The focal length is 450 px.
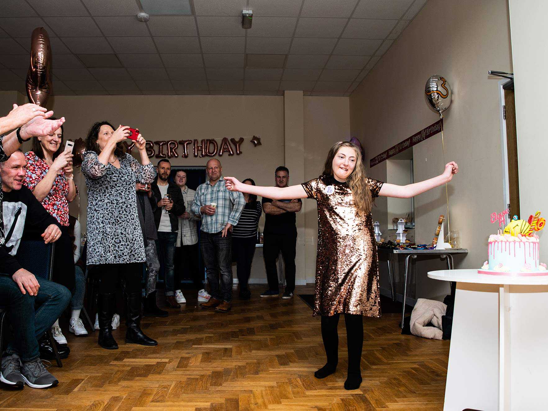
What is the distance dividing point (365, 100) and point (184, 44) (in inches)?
113

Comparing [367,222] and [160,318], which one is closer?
[367,222]

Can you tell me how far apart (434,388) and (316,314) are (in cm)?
68

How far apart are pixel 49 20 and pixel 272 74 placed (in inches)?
122

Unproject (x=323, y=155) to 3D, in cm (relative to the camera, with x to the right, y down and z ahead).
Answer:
(84, -85, 766)

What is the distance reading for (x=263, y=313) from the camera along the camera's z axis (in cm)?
450

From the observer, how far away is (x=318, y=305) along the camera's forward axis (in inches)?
96.2

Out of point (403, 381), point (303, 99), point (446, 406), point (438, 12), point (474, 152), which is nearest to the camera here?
point (446, 406)

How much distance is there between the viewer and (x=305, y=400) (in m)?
2.12

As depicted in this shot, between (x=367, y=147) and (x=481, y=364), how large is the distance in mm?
5189

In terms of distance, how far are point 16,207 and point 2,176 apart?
0.20 m

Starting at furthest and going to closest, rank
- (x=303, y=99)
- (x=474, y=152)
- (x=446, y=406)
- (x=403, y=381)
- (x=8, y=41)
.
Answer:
(x=303, y=99), (x=8, y=41), (x=474, y=152), (x=403, y=381), (x=446, y=406)

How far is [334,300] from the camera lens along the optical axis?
7.76ft

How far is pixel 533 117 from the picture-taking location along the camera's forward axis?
2.24 metres

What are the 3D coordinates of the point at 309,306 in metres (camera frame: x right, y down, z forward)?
(0.39, 1.11, 4.94)

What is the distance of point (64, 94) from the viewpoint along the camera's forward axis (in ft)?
23.9

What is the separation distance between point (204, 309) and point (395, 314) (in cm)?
195

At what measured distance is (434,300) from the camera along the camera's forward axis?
14.2 ft

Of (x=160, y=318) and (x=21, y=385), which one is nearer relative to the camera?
(x=21, y=385)

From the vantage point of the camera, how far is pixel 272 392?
7.32 feet

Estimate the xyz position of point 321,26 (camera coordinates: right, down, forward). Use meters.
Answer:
(0.54, -2.06, 5.18)

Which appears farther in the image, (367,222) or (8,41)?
(8,41)

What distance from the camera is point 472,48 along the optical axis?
3.80 meters
